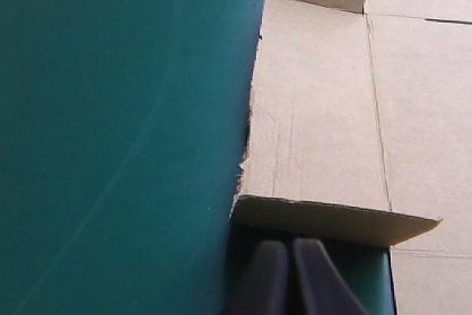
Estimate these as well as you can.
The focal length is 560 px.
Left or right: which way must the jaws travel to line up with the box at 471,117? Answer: right
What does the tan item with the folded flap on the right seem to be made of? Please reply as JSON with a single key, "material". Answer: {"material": "cardboard"}
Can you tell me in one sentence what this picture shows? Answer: A close-up view from a gripper shows brown cardboard with a raised flap on the right, beside a smooth dark teal surface on the left.
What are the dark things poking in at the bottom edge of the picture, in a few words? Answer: Gripper fingers
